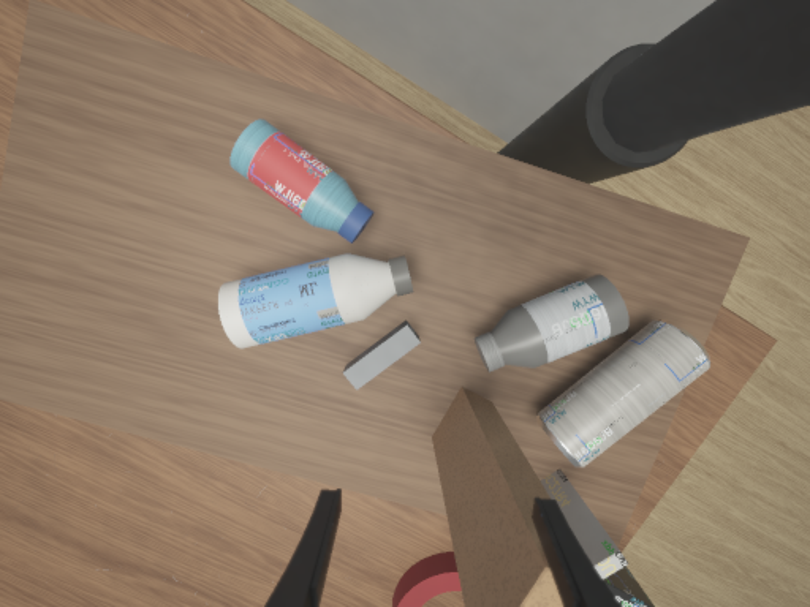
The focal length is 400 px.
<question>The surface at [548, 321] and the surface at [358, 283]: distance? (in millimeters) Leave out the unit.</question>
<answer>144</answer>
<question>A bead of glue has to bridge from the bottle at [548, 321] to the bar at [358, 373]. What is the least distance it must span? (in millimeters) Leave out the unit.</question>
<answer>44</answer>
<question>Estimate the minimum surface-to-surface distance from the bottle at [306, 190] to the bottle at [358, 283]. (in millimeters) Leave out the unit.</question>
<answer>7</answer>
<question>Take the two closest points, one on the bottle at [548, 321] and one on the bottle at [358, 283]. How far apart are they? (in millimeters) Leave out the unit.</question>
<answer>63</answer>
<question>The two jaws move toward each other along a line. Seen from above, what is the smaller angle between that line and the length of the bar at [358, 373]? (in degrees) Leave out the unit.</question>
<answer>39</answer>
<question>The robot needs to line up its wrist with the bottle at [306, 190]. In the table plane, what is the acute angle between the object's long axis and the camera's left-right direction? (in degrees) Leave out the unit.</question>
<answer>36</answer>
